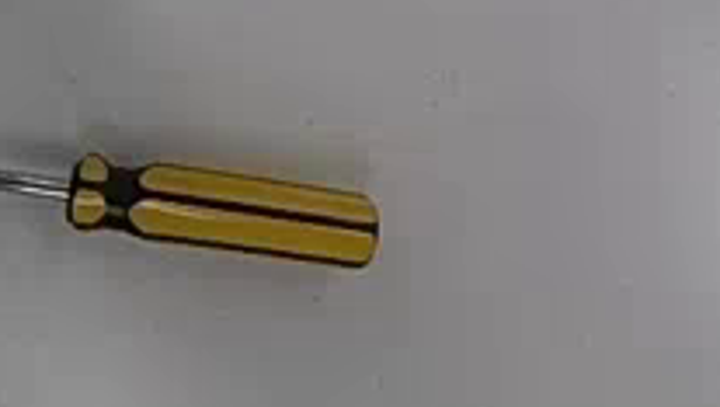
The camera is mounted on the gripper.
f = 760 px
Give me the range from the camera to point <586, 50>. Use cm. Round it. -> around 22 centimetres
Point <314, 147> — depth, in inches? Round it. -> around 8 inches
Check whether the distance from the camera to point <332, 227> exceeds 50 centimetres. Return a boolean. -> false
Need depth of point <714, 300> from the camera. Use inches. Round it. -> around 10 inches
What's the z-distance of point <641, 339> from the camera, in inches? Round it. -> around 10 inches
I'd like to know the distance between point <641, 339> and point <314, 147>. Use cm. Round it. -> around 12 centimetres
